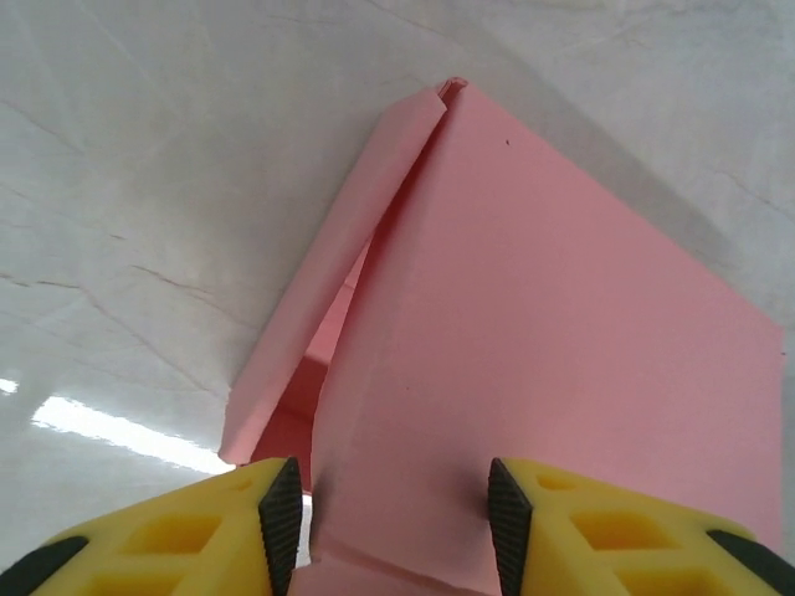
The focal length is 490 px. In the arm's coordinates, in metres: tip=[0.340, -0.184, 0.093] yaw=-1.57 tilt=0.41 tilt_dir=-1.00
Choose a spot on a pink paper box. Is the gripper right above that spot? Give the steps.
Pink paper box: at (526, 322)
Going straight down, the gripper lands at: (394, 484)
Offset right in the picture: about 0.035 m
Offset up in the picture: about 0.025 m
Picture right, in the arm's axes = (cos(yaw), sin(yaw)) = (cos(-1.57), sin(-1.57)) = (0.001, -1.000)
Picture up, in the arm's axes = (-sin(yaw), cos(yaw)) = (1.000, 0.001)
Move = offset right * picture right + offset up * picture up = 0.035 * (0.001, -1.000) + 0.025 * (1.000, 0.001) = (0.025, -0.035) m
Goal = tip + move = (0.340, -0.184) + (0.025, -0.035) = (0.365, -0.219) m
Length of the move = sqrt(0.025^2 + (-0.035)^2) = 0.043 m
Lined up (within 0.02 m)? 0.043 >= 0.02, so no
